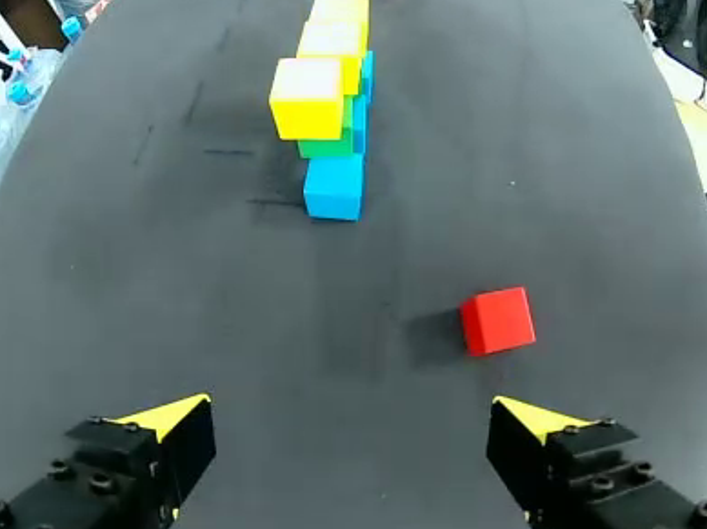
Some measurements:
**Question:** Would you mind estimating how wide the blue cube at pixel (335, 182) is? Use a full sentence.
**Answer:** The blue cube at pixel (335, 182) measures 3.2 centimetres across.

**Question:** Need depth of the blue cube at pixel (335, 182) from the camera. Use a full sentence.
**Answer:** Measured from the camera, the blue cube at pixel (335, 182) is 20.8 centimetres away.

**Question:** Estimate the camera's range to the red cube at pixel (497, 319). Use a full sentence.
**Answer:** The camera is separated from the red cube at pixel (497, 319) by 18.6 centimetres.

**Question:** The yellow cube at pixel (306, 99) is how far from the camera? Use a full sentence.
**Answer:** The estimated depth of the yellow cube at pixel (306, 99) from the camera is 15.7 centimetres.

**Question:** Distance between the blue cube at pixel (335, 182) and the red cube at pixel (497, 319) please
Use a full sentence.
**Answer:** The 3D distance between the blue cube at pixel (335, 182) and the red cube at pixel (497, 319) comes to 11.3 centimetres.

